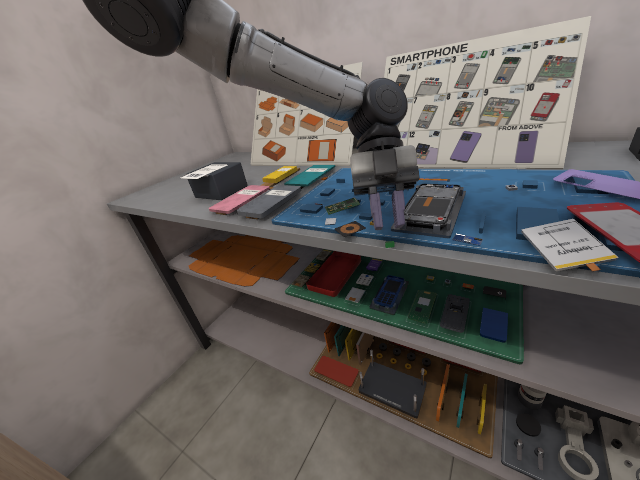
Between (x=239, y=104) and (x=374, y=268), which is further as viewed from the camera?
(x=239, y=104)

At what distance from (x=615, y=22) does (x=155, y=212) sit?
1.177 metres

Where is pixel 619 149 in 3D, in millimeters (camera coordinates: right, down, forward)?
(677, -205, 630)

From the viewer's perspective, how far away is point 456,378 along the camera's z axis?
3.118ft

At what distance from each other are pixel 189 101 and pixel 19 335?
96.9cm

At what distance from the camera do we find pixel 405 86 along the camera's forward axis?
744 millimetres

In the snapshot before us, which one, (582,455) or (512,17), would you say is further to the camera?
(582,455)

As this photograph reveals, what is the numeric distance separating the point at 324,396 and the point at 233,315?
0.616 metres

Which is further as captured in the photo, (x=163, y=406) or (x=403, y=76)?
(x=163, y=406)

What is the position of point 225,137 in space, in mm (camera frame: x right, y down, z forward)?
(-446, -484, 1315)

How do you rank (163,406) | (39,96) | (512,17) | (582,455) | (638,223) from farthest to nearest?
(163,406), (39,96), (582,455), (512,17), (638,223)

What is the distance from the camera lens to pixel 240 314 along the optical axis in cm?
140.8

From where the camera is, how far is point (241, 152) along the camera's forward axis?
4.348ft

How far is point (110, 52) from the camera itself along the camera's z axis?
0.898 metres

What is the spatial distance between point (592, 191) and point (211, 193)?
2.702 feet

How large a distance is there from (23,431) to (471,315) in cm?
133.6

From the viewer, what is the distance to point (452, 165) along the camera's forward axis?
68.9 cm

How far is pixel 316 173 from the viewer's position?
0.800m

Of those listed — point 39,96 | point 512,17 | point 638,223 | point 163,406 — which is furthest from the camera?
point 163,406

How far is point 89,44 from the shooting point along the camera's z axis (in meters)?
0.851

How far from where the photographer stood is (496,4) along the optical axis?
2.185 ft

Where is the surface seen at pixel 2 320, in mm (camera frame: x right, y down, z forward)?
(-884, 224, 775)

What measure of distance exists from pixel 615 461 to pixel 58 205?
65.67 inches
